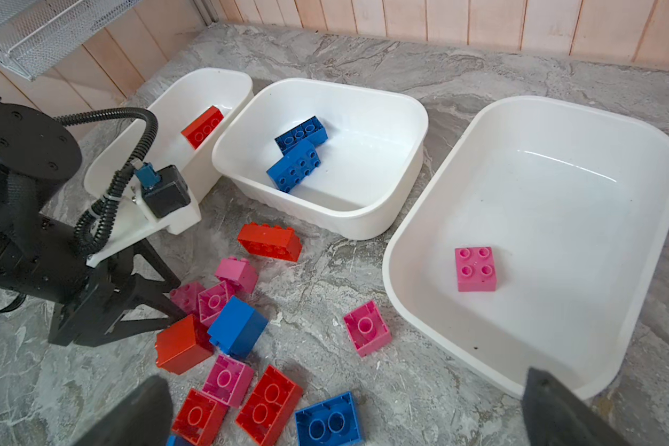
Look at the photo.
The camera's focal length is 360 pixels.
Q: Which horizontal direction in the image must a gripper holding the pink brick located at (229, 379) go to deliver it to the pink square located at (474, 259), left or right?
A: Right
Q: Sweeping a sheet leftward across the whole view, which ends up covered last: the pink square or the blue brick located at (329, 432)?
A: The blue brick
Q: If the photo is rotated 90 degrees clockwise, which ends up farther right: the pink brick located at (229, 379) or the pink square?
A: The pink square
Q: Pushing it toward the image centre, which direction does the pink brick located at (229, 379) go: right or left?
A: Right
